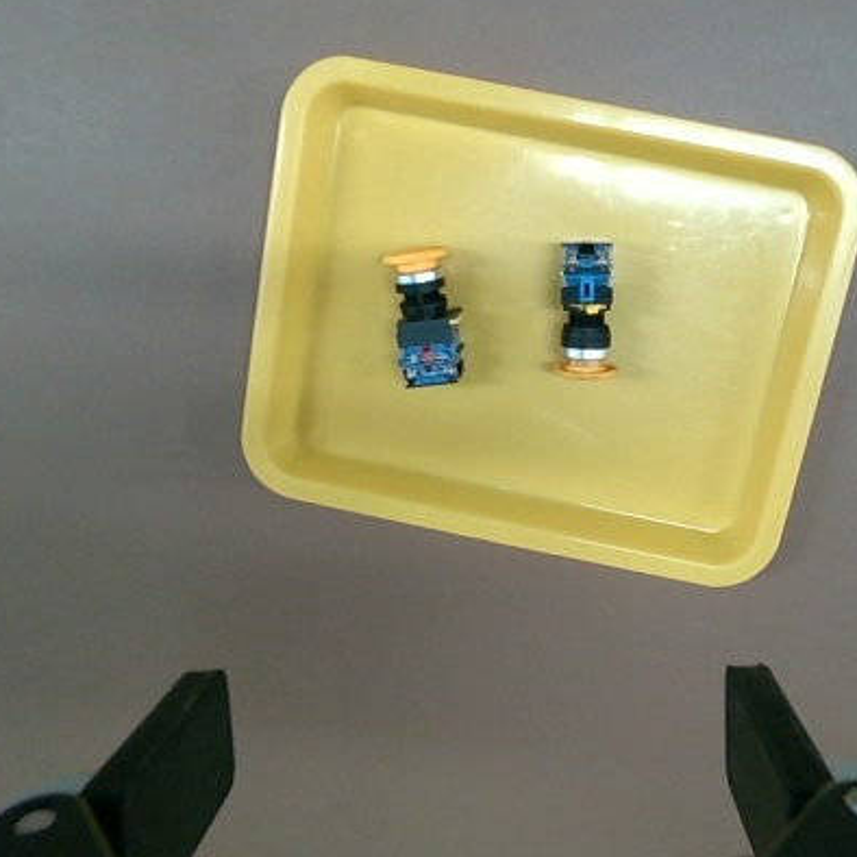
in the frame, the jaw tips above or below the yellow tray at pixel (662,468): Below.
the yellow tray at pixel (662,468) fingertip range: 37.5 centimetres.
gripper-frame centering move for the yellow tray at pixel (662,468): 9.5 centimetres to the right, 4.1 centimetres down.
